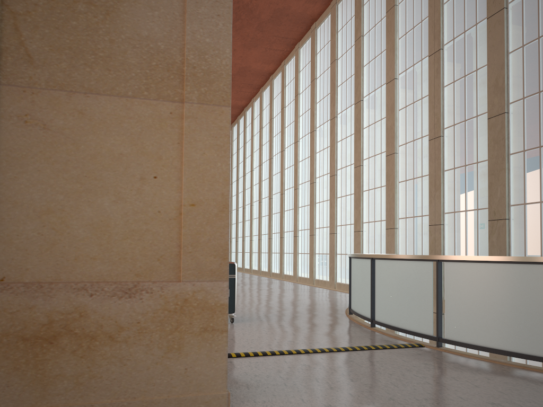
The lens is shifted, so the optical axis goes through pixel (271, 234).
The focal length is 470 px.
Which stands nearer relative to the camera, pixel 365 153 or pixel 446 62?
pixel 446 62

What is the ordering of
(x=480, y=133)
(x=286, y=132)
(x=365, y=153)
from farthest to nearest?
(x=286, y=132)
(x=365, y=153)
(x=480, y=133)

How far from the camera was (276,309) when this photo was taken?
14765mm

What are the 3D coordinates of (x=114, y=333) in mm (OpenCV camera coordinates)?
(-1713, 1078, 5114)

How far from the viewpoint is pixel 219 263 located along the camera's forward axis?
5.48 meters

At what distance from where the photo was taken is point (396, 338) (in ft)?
32.4

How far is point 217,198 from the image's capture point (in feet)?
18.0

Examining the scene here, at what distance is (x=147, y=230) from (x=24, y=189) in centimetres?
133

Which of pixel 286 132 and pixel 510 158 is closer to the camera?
pixel 510 158

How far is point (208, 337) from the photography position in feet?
17.8

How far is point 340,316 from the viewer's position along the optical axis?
524 inches

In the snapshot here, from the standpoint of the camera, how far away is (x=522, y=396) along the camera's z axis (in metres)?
5.97

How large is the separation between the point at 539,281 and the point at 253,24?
2948 centimetres

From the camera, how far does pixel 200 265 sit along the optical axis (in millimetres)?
5411

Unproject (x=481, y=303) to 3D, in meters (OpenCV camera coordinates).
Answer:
(3.64, 1.21, 8.14)

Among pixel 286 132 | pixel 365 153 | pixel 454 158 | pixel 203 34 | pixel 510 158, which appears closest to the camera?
pixel 203 34

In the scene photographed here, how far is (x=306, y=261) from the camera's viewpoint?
1290 inches

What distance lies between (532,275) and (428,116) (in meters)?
13.3

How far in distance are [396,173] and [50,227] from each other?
18.8 meters

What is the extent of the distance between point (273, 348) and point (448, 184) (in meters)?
12.4

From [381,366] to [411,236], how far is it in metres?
14.1

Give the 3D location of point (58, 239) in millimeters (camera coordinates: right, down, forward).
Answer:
(-2279, 59, 5010)
